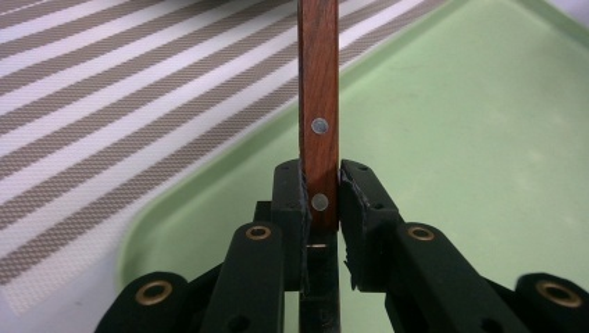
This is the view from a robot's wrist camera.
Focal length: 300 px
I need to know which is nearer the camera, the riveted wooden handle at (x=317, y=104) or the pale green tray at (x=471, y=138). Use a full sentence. Of the riveted wooden handle at (x=317, y=104) and the pale green tray at (x=471, y=138), the shallower in depth is the riveted wooden handle.
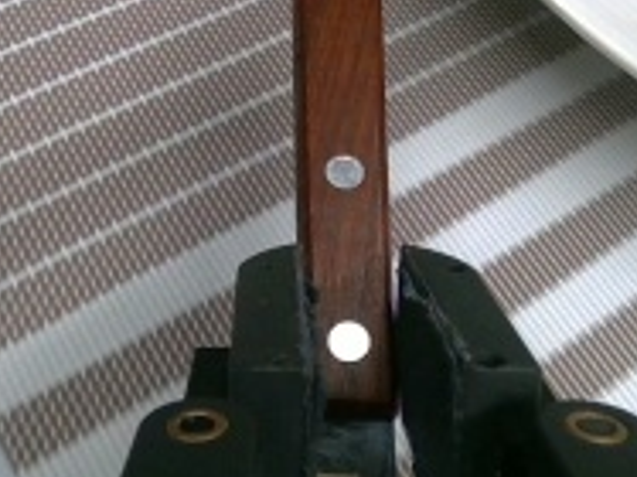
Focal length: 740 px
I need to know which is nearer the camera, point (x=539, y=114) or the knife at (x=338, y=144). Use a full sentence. Of point (x=539, y=114) and the knife at (x=338, y=144), the shallower in depth is the knife at (x=338, y=144).
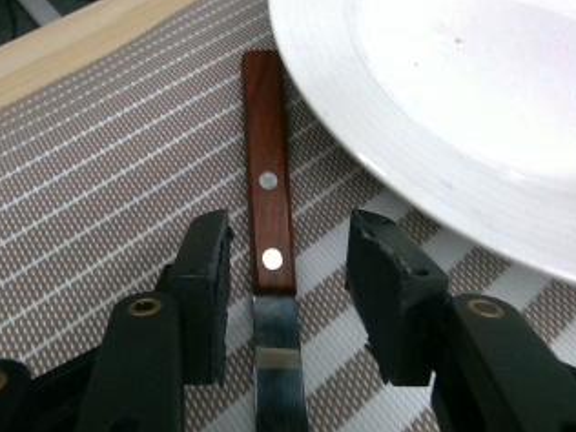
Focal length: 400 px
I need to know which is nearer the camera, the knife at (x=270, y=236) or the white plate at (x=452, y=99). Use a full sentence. Of the knife at (x=270, y=236) and the white plate at (x=452, y=99), the shallower in depth is the knife.
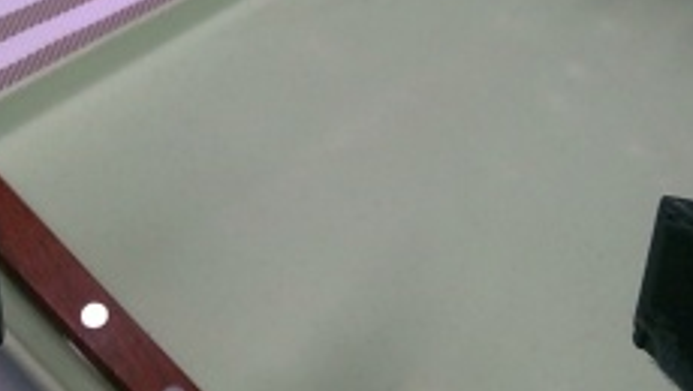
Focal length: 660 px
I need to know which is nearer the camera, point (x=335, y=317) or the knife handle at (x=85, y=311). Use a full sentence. Of point (x=335, y=317) and the knife handle at (x=85, y=311), the shallower in depth is the knife handle at (x=85, y=311).
